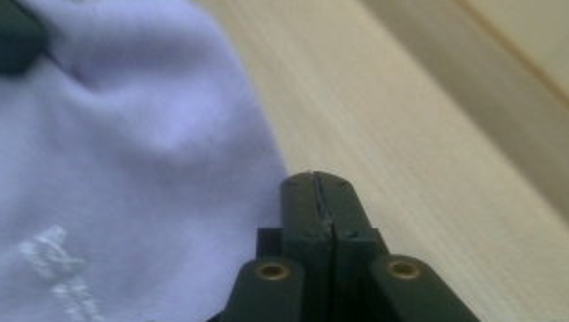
From this vantage point, how far off is the spot at 266,32? Tell me briefly.
149mm or so.
From this vantage point, how far off is the spot at 365,153? Tell me briefly.
127mm or so.
From this vantage point, how far off is the spot at 483,4? Tell me briefly.
141mm or so.
From this vantage point, how far off is the spot at 560,21? Tell me briefly.
119mm or so.
From this vantage point, how far off is the spot at 402,122? Tell me briefly.
132mm or so.
